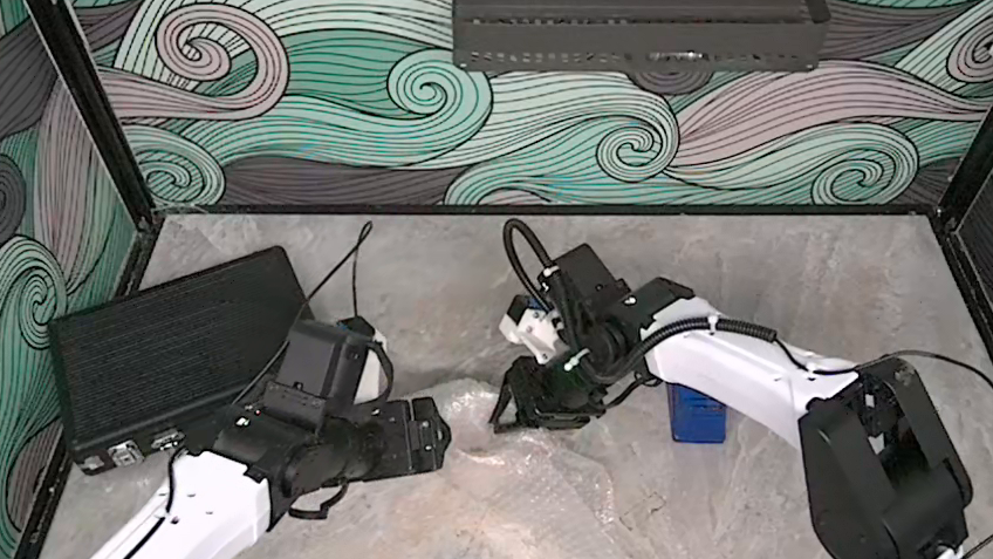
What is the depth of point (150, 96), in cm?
114.7
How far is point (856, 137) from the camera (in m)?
1.192
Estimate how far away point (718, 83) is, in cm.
112.6
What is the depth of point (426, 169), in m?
1.233
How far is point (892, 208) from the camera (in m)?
1.275
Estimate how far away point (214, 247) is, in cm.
119.6
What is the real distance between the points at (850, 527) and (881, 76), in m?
0.760
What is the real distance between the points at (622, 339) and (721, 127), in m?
0.568
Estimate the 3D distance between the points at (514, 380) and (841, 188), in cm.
67.4
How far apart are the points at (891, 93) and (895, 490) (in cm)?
73.7
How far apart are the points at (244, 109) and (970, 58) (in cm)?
95.1
